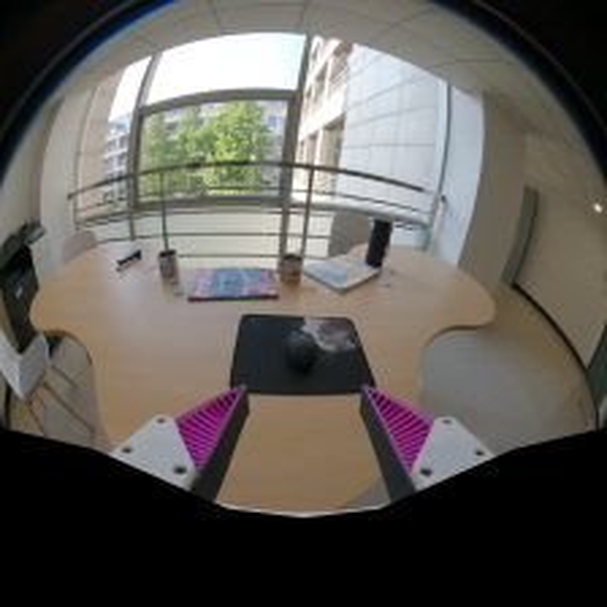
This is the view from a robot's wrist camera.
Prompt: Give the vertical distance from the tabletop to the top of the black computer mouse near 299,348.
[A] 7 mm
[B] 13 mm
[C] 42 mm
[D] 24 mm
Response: [C]

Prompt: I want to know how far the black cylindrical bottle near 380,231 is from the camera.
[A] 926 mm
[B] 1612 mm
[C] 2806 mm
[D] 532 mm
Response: [A]

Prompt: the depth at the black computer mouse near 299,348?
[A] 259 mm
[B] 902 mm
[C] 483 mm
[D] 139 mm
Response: [C]

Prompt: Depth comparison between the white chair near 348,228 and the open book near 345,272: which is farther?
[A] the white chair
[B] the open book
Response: [A]

